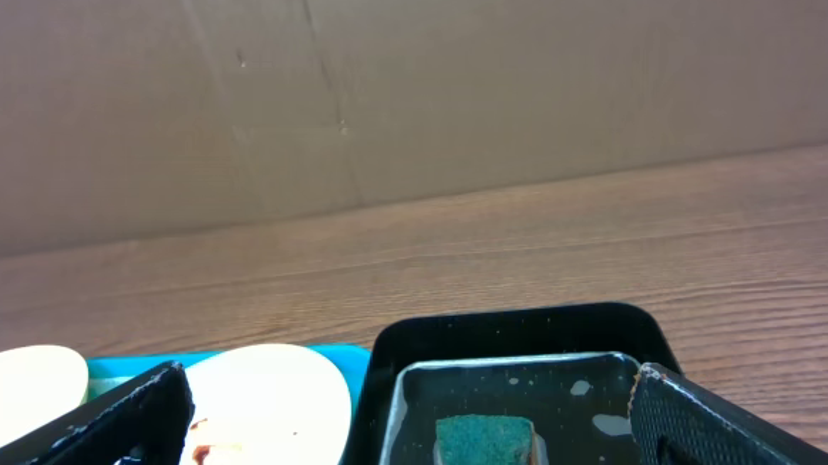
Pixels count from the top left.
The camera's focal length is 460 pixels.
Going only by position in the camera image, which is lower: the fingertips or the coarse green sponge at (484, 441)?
The coarse green sponge at (484, 441)
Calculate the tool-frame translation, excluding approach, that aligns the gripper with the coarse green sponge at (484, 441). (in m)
0.041 to the right, 0.143 down
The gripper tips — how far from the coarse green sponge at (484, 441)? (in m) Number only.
0.182
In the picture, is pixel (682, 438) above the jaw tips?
No
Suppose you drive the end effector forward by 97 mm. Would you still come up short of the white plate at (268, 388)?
Yes
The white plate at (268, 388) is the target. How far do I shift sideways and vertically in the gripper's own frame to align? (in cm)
10.9 to the left, 19.4 down
